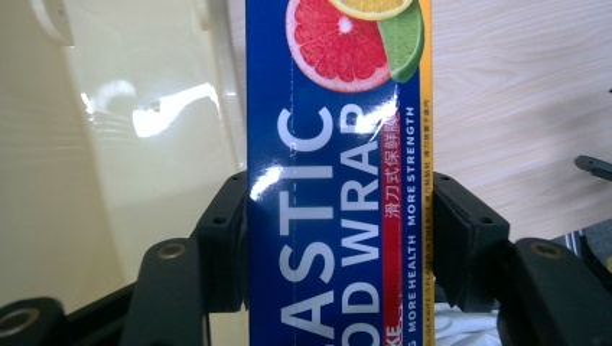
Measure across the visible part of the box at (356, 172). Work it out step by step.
Physical size ≈ 4.9 cm
Opposite edges: (248, 173), (431, 172)
Size in pixels = √((431 − 248)² + (173 − 172)²) = 183 px
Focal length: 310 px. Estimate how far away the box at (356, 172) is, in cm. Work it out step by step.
Depth = focal length × physical size ÷ size in pixels = 310 × 4.9 ÷ 183 = 8.3 cm
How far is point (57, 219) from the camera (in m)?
0.24
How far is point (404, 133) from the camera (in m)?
0.08
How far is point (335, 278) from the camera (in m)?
0.08
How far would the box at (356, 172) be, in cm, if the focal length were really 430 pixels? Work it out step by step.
Depth = focal length × physical size ÷ size in pixels = 430 × 4.9 ÷ 183 = 11.5 cm
